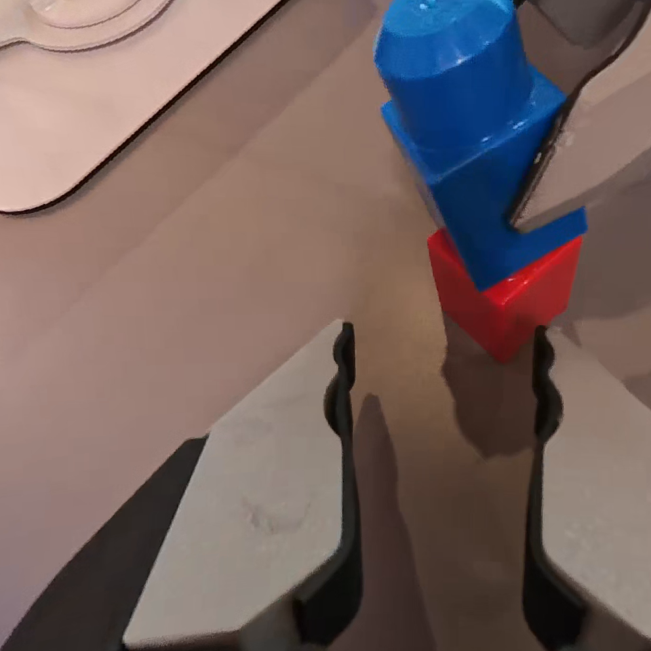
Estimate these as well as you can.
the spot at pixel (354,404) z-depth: 17.4 centimeters
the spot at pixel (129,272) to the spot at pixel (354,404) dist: 10.7 centimeters
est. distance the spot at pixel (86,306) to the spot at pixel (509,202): 17.2 centimeters
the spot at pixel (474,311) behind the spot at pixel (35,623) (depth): 7.8 centimeters
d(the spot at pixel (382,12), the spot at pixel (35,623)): 26.6 centimeters
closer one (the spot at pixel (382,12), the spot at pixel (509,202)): the spot at pixel (509,202)
